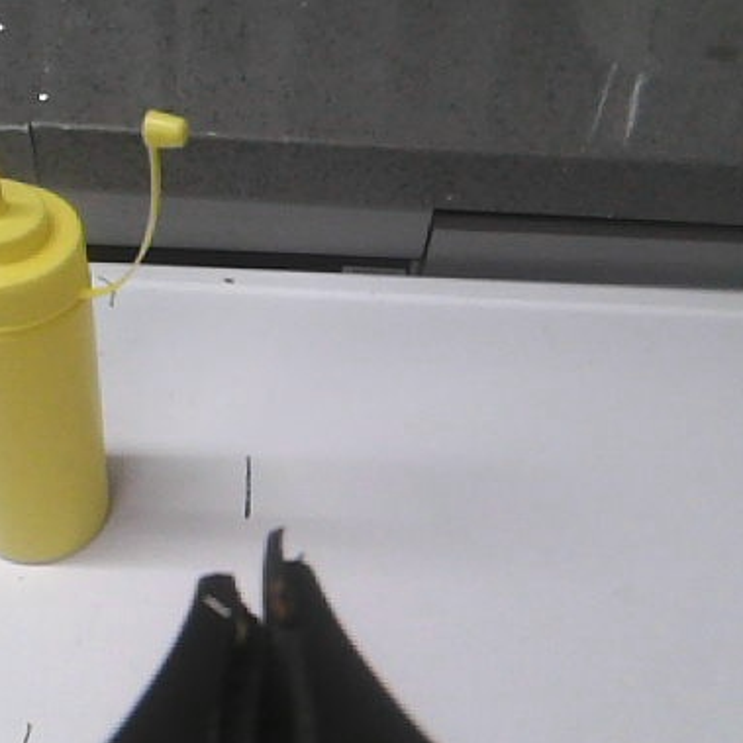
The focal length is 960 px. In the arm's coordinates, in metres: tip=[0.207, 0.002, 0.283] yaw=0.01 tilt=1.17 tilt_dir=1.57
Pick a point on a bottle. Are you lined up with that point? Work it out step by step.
Bottle: pixel (14, 375)
Where the gripper would land if lowered vertically: below the picture
Offset right in the picture ≈ -0.083 m
Offset up in the picture ≈ 0.187 m
Picture right, in the arm's axes = (cos(yaw), sin(yaw)) = (cos(0.01), sin(0.01)) = (1.000, 0.010)
Picture up, in the arm's axes = (-sin(yaw), cos(yaw)) = (-0.010, 1.000)
Move = offset right × picture right + offset up × picture up = -0.083 × (1.000, 0.010) + 0.187 × (-0.010, 1.000) = (-0.085, 0.186) m
Target = tip + move = (0.207, 0.002) + (-0.085, 0.186) = (0.122, 0.188) m
Length of the move = √((-0.085)² + 0.186²) = 0.205 m
Lined up (within 0.02 m)? 0.205 ≥ 0.02, so no
